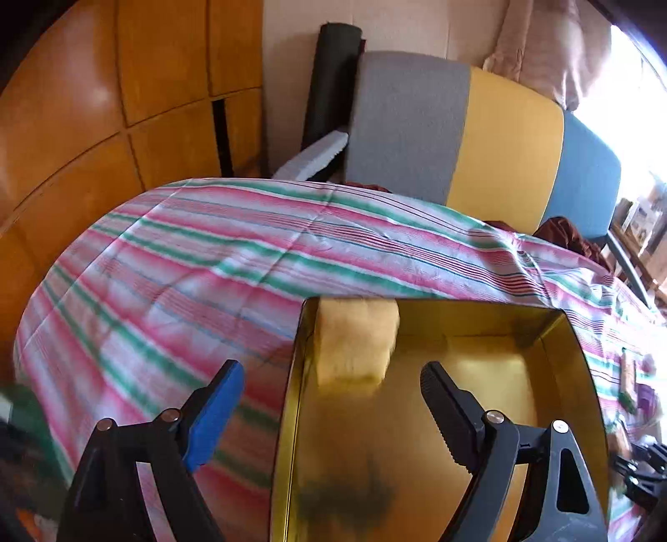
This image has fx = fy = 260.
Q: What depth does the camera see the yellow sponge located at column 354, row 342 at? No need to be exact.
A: around 17 centimetres
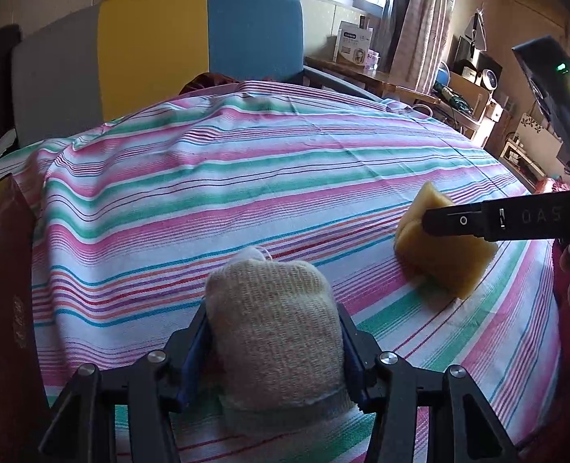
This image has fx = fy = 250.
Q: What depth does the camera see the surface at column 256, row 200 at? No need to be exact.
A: around 19 centimetres
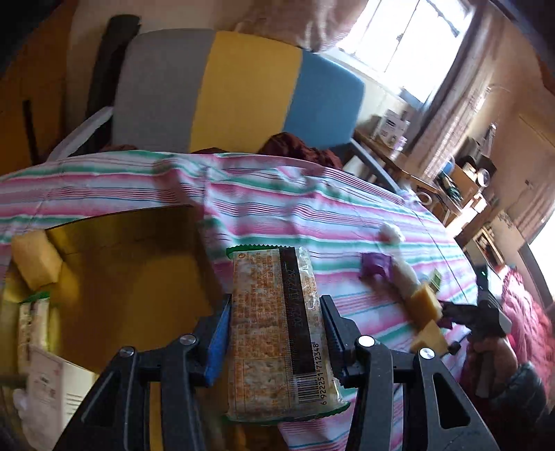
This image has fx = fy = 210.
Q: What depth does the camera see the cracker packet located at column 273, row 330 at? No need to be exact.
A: around 10 centimetres
